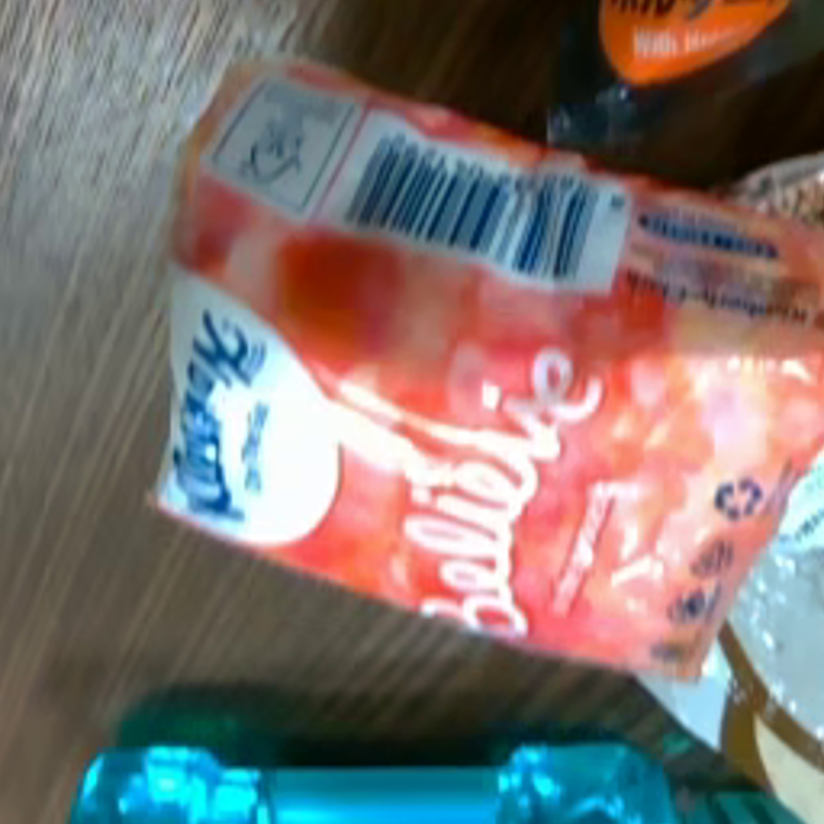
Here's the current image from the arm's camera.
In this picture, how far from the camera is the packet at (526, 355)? The camera is 10.0 cm from the packet at (526, 355).
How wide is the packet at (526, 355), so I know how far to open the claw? Around 6.6 cm across.
